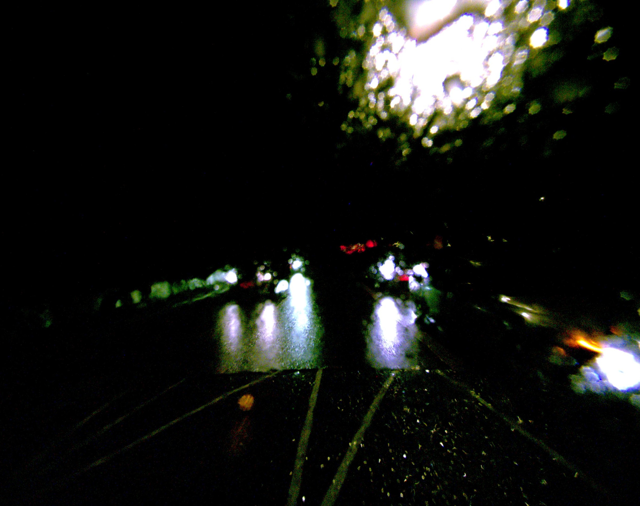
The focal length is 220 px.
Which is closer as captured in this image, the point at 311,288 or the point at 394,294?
the point at 394,294

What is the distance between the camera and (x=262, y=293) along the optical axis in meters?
8.37

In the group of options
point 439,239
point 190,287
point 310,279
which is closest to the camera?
point 190,287

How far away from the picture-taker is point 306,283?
12.8 metres

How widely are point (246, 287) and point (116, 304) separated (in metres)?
3.56

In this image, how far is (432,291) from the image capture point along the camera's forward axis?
449 cm

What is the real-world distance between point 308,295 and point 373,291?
270cm

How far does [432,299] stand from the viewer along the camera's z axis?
429cm

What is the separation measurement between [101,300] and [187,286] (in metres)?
3.57

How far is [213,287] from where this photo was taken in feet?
35.8

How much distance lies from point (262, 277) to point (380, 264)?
4976mm

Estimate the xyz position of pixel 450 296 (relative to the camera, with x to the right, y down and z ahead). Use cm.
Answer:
(217, 69, 377)

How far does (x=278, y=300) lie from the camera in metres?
8.47

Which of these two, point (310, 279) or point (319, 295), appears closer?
point (319, 295)

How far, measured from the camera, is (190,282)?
9.73 metres

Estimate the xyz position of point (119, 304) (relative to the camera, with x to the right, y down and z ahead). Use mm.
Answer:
(-5678, 1376, 6320)

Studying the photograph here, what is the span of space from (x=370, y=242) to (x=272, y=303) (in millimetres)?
25083

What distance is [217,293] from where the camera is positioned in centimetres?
983

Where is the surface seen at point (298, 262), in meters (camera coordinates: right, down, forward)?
(-2.05, 0.64, 19.86)

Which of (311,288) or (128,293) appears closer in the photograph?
(128,293)

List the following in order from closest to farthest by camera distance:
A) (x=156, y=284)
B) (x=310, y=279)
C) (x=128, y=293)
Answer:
(x=128, y=293) → (x=156, y=284) → (x=310, y=279)

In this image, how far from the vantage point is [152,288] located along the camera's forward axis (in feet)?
24.8

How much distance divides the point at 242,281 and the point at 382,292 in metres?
5.52
